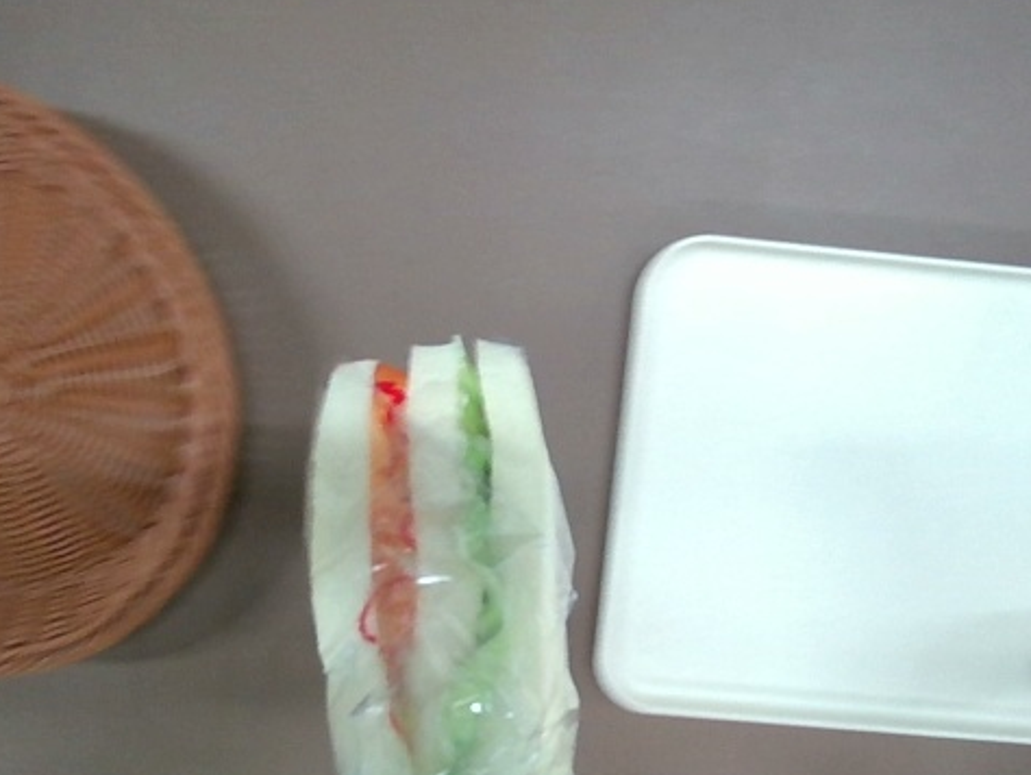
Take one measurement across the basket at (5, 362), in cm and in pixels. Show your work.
Real size ≈ 27.1 cm
Edges: (45, 107), (45, 667)
Size in pixels = 667 - 107 = 560 px
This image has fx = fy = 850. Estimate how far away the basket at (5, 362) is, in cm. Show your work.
Distance from the camera = focal length * real size / size in pixels = 850 * 27.1 / 560 = 41.1 cm
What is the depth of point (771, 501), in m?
0.465
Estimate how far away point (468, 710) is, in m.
0.124
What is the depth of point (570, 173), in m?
0.428
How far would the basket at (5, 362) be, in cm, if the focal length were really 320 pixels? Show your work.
Distance from the camera = focal length * real size / size in pixels = 320 * 27.1 / 560 = 15.5 cm
